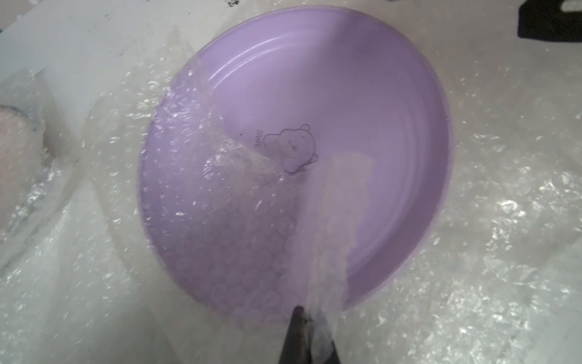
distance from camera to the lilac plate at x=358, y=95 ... 17.9 cm.
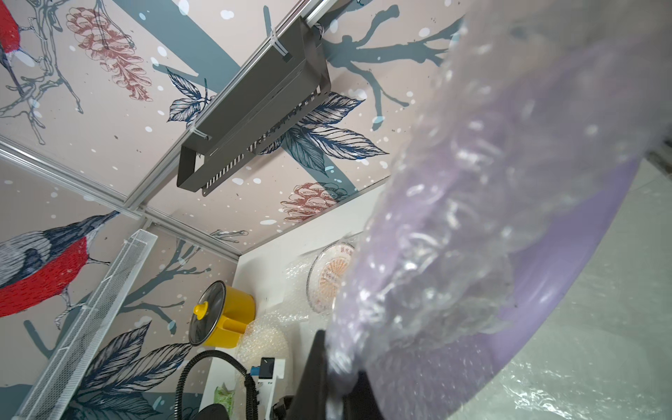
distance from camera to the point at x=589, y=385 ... 28.9 cm.
